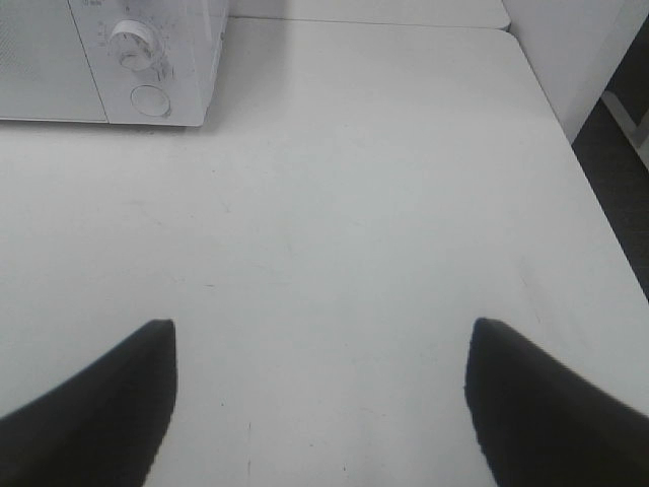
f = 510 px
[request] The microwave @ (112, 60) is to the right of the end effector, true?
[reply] no
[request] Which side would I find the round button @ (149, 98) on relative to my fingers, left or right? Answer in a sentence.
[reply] To line up with the round button @ (149, 98), the gripper must shift left.
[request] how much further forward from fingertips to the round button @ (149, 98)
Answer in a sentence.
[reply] The forward offset of the round button @ (149, 98) from the gripper's fingertips along the approach axis is 393 millimetres.
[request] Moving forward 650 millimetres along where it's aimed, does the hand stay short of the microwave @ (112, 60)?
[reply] no
